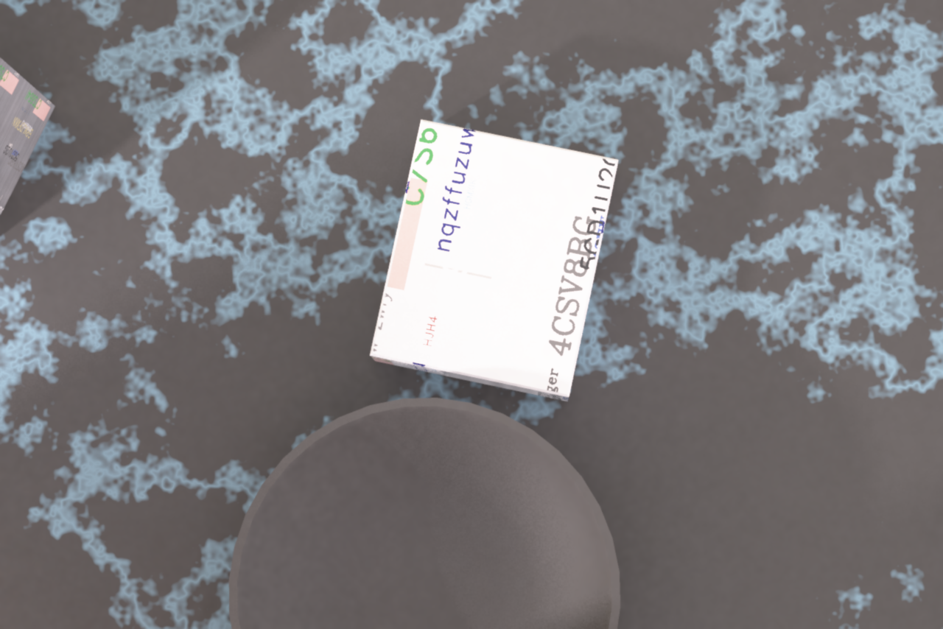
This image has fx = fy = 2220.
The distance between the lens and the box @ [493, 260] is 801 millimeters.
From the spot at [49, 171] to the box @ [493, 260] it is 174 millimeters.
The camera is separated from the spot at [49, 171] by 837 millimeters.
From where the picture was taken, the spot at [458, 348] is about 798 millimeters away.
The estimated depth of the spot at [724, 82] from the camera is 832 millimeters.
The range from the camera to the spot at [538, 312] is 798 millimeters.
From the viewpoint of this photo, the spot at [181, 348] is 829 millimeters away.
